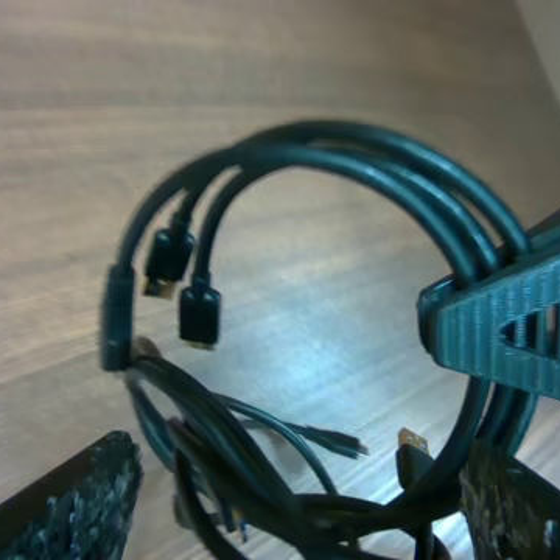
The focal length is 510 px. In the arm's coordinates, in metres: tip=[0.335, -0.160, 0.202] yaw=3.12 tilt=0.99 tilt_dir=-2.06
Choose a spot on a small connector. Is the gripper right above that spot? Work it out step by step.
Small connector: pixel (173, 243)
Going straight down, the gripper lands at: (66, 472)
Gap right in the picture: about -0.008 m, ignoring height (the point only appears right of the landing spot because of the viewpoint)
Gap up in the picture: about 0.071 m
Picture right, in the arm's axes = (cos(yaw), sin(yaw)) = (cos(3.12), sin(3.12)) = (-1.000, 0.022)
Picture up, in the arm's axes = (-sin(yaw), cos(yaw)) = (-0.022, -1.000)
Move = gap right * picture right + gap up * picture up = -0.008 * (-1.000, 0.022) + 0.071 * (-0.022, -1.000) = (0.006, -0.071) m
Goal = tip + move = (0.335, -0.160) + (0.006, -0.071) = (0.341, -0.231) m
Length of the move = sqrt(0.006^2 + (-0.071)^2) = 0.071 m
Lined up (within 0.02 m)? 0.071 >= 0.02, so no
